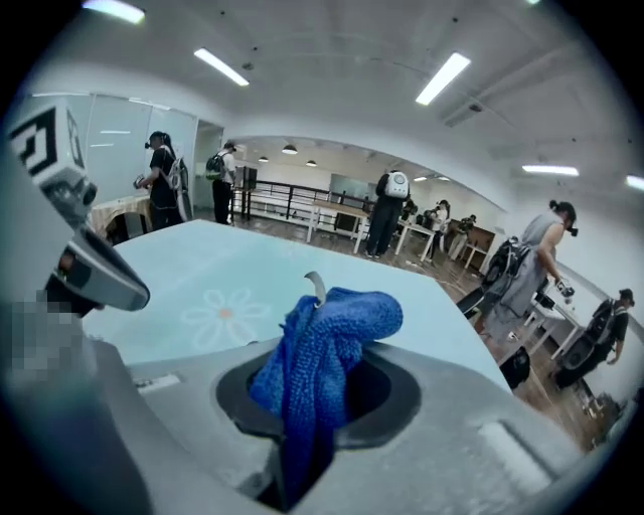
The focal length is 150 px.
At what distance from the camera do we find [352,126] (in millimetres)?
2731

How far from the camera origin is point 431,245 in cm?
346.1

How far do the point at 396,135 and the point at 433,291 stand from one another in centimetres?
386.1

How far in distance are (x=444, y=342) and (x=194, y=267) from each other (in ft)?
2.142

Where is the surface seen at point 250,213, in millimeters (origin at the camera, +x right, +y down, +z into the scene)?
(-1806, -1128, 3504)

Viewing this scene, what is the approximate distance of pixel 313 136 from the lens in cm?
292.1

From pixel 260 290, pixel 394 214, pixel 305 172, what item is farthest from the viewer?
pixel 305 172

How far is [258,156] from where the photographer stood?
190.73 inches

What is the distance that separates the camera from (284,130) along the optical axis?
2902 millimetres

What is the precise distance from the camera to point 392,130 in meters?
2.644

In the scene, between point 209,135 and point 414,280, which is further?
point 209,135

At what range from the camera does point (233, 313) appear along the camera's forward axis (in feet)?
0.832

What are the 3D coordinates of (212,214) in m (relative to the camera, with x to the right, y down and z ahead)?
(-2.838, -1.146, 3.366)

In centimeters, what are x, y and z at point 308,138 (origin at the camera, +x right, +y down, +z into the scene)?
(-32.7, -278.3, 296.5)

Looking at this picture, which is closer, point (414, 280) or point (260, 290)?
point (260, 290)

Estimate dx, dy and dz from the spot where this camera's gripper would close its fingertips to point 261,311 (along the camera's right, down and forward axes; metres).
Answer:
(-0.112, 0.049, 0.169)

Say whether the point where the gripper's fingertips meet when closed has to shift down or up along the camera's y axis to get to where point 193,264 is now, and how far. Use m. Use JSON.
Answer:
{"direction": "up", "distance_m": 0.039}

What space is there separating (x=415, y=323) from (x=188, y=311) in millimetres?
490

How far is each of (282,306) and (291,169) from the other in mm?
5923

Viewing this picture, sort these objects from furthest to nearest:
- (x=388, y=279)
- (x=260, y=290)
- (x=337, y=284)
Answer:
1. (x=388, y=279)
2. (x=337, y=284)
3. (x=260, y=290)

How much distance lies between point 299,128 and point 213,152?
2.296 m

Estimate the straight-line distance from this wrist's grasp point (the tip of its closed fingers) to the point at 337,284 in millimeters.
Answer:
311

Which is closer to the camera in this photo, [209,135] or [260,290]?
[260,290]

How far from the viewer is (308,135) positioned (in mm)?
2919

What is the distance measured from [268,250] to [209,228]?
34.5cm

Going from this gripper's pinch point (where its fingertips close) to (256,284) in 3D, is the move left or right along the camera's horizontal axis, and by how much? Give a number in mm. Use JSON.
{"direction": "left", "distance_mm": 151}

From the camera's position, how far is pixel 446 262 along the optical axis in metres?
3.952
